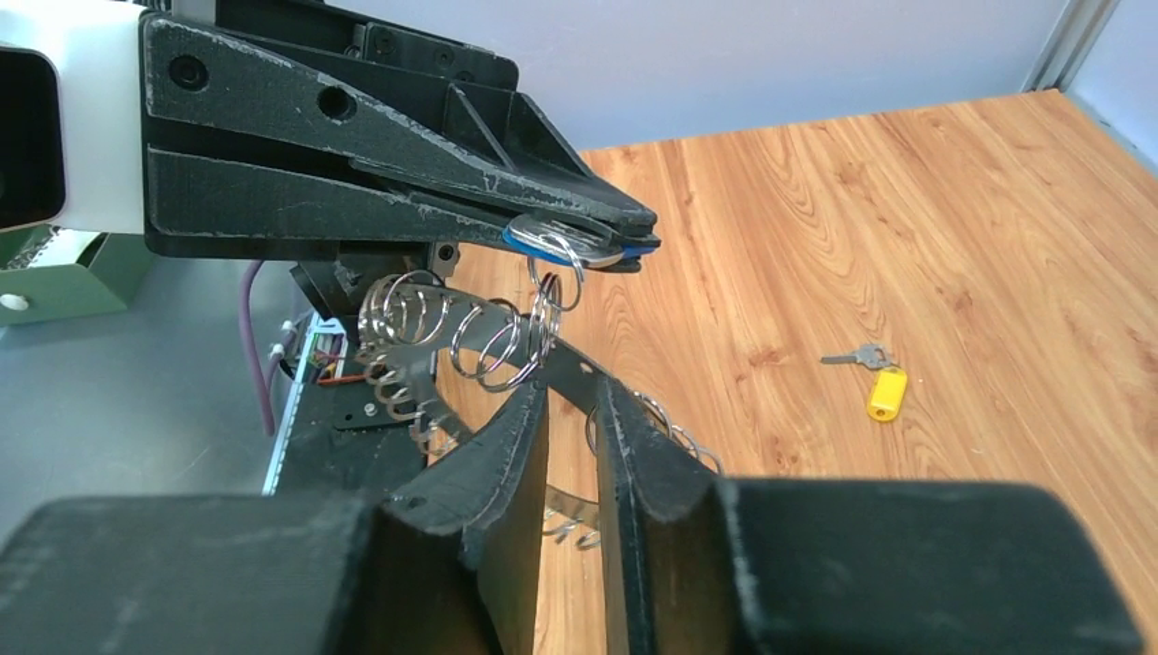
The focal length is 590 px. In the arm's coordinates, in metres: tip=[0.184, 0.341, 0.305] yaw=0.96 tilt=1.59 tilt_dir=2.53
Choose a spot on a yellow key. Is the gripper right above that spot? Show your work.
Yellow key: pixel (886, 396)
Where the gripper would land: (600, 650)
Gap right in the picture: about 0.226 m
Gap up in the picture: about 0.168 m
Picture right, in the arm's axes = (cos(yaw), sin(yaw)) = (cos(0.96), sin(0.96)) = (0.574, 0.819)
Picture up, in the arm's axes = (-sin(yaw), cos(yaw)) = (-0.819, 0.574)
Move = gap right * picture right + gap up * picture up = 0.226 * (0.574, 0.819) + 0.168 * (-0.819, 0.574) = (-0.008, 0.282) m
Goal = tip + move = (0.184, 0.341) + (-0.008, 0.282) = (0.176, 0.623) m
Distance to move = sqrt((-0.008)^2 + 0.282^2) = 0.282 m
Lined up (within 0.02 m)? 0.282 >= 0.02, so no
